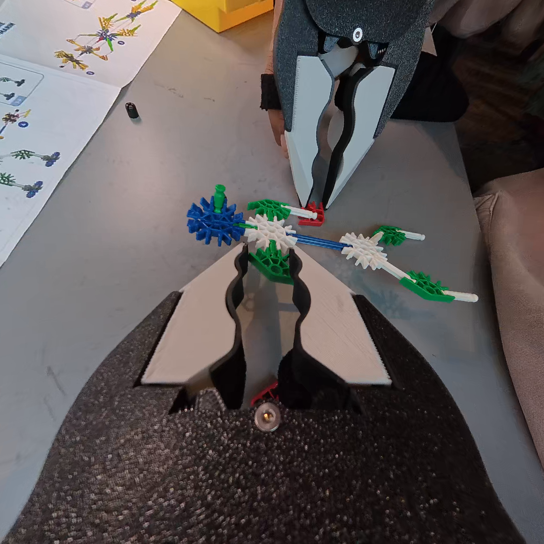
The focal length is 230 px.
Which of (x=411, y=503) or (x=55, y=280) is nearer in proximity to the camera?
(x=411, y=503)

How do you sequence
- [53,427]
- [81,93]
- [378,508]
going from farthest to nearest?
[81,93] → [53,427] → [378,508]

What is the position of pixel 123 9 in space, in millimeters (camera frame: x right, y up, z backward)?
(-177, 312, -271)

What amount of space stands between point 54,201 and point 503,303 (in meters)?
0.372

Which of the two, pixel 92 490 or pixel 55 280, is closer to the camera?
pixel 92 490

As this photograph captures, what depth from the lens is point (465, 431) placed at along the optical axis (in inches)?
2.11

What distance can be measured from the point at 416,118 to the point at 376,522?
0.395 metres

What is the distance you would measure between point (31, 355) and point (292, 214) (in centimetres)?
20.6

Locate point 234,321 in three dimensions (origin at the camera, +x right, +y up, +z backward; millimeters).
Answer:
(-14, -18, -82)

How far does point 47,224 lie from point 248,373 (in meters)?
0.180

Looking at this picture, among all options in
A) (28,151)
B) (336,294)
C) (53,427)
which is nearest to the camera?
(336,294)

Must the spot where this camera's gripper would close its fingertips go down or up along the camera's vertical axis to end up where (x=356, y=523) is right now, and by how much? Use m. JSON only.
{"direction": "down", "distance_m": 0.057}

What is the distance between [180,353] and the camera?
0.070m

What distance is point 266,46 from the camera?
30.0 centimetres

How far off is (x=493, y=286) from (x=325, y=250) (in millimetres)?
158

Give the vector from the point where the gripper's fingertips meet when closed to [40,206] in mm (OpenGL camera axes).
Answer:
(-172, 35, -17)

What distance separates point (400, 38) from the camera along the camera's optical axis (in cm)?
14.2

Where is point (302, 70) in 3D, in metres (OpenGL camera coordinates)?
(0.019, 0.128, -0.145)

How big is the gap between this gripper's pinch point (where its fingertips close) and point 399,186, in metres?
0.188

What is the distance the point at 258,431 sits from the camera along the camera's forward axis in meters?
0.050

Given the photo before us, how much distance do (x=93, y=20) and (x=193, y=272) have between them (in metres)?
0.323

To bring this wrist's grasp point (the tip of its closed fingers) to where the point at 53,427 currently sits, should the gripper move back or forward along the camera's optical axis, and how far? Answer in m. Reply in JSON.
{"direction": "back", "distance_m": 0.026}

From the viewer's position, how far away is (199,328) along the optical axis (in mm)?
79

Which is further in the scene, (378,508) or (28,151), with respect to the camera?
(28,151)

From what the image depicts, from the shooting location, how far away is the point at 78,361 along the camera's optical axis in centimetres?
14.0

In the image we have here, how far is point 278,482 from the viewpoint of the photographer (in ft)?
0.140

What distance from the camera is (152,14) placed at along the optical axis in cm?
27.9
